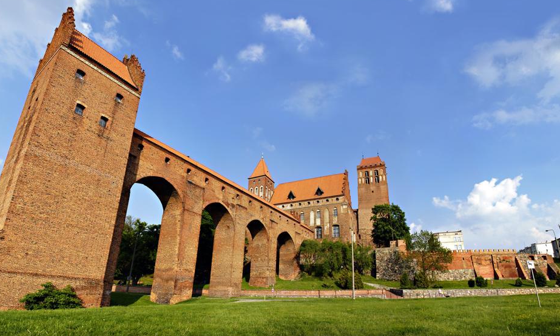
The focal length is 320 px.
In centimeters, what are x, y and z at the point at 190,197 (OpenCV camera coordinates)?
(-748, 250, 2581)

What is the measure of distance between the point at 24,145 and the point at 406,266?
39709 millimetres

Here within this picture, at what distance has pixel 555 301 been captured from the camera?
15.4 meters

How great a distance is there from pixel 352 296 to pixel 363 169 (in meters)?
40.2

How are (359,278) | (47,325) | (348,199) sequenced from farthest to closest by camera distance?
(348,199)
(359,278)
(47,325)

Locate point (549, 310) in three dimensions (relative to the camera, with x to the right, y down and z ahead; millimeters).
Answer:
(8706, 4630, 10590)

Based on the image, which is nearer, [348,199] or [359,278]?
[359,278]

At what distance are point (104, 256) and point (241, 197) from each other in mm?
17400

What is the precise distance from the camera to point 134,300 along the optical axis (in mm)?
22162

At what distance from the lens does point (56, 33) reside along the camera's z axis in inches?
795

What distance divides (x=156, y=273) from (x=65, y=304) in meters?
9.51

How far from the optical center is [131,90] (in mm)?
22014

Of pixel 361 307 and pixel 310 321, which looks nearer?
pixel 310 321

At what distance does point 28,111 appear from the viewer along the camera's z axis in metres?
18.7

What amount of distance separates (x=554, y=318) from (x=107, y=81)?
24075mm

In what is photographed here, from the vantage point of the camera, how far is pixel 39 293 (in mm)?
13982

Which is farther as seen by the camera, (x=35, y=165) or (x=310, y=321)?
(x=35, y=165)

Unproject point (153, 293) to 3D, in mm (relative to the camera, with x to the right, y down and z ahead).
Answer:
(-9654, 9531, 23308)

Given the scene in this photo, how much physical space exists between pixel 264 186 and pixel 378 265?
1192 inches

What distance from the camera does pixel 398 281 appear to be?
39630 mm

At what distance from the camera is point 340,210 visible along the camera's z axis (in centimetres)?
5822

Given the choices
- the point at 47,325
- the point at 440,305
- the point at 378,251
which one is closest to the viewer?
the point at 47,325

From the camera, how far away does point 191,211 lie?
25.6 metres
